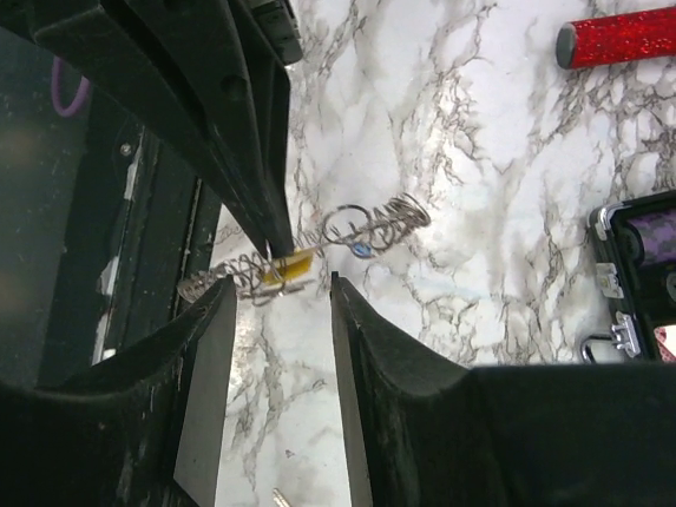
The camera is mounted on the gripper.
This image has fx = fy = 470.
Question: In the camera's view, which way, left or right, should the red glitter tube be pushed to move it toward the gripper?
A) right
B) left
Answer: B

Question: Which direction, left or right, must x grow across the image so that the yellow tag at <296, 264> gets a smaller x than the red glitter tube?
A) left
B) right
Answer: B

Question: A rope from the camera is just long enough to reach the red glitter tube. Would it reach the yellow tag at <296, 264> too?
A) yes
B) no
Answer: A

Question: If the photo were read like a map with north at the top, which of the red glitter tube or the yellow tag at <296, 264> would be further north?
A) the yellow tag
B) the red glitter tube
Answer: B

